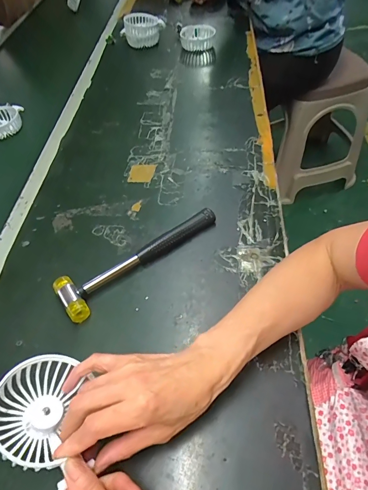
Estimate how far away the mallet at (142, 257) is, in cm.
45.1
